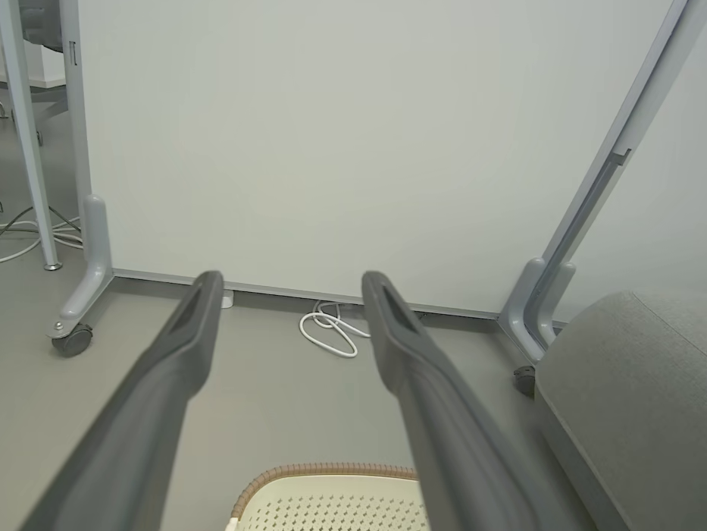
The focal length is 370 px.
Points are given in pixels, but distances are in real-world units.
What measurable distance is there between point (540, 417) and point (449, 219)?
40.1 centimetres

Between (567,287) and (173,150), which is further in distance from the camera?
(567,287)

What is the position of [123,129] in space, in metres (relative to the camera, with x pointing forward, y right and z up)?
(0.605, -0.409, 0.245)

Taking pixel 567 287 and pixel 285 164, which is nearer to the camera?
pixel 285 164

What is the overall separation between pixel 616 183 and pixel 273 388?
2.626ft

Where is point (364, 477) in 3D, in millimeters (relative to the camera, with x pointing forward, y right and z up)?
(436, 12, -245)

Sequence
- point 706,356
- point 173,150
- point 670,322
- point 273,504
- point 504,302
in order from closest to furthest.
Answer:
point 273,504, point 706,356, point 670,322, point 173,150, point 504,302

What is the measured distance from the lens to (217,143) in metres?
0.644

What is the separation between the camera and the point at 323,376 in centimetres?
74.5

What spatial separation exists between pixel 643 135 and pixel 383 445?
2.506 ft

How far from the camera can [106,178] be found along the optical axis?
25.32 inches

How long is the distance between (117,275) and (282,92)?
1.735 ft

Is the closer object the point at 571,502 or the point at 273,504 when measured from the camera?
the point at 273,504

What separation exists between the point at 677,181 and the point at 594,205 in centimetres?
17.3

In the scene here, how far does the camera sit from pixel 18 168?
4.171 ft

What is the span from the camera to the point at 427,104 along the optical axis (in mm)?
670

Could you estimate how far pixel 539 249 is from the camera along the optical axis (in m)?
0.877

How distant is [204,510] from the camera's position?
0.484m

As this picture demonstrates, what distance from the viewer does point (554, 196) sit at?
81.0 centimetres

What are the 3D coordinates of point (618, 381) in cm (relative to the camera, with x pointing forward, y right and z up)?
(55.4, 36.5, -16.0)

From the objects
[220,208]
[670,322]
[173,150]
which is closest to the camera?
[670,322]

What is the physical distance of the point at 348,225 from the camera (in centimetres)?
77.4

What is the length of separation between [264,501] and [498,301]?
0.719m
